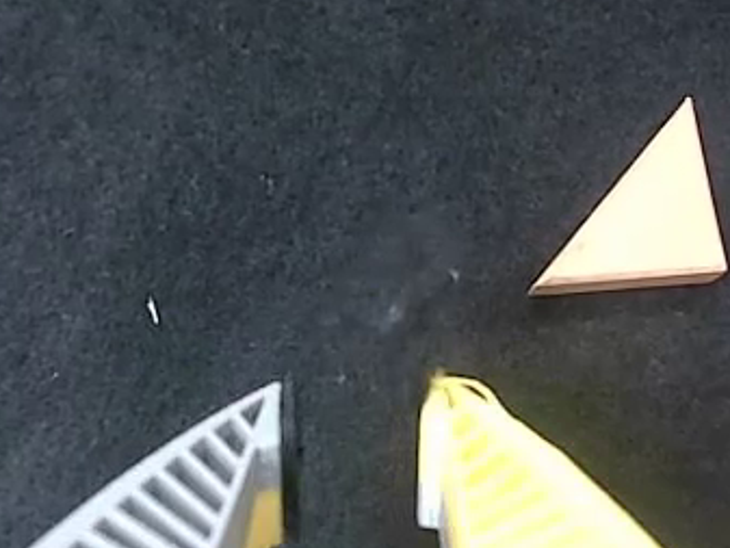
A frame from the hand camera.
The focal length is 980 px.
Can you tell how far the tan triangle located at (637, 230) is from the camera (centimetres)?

around 17.7cm

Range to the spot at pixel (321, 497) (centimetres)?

around 16.7cm

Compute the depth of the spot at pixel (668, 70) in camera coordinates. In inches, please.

around 7.6in

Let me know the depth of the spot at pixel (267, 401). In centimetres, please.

around 13.3cm

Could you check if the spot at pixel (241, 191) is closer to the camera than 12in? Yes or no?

yes

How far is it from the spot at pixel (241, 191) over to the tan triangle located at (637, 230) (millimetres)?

around 72mm

